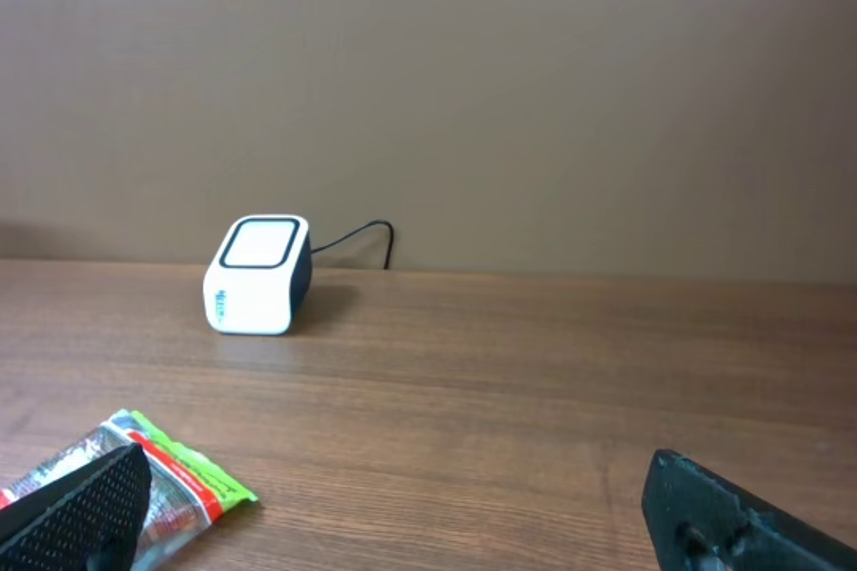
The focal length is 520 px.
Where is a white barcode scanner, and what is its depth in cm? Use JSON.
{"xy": [259, 275], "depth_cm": 49.7}
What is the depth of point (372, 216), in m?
0.624
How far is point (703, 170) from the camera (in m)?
0.536
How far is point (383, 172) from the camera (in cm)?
59.7
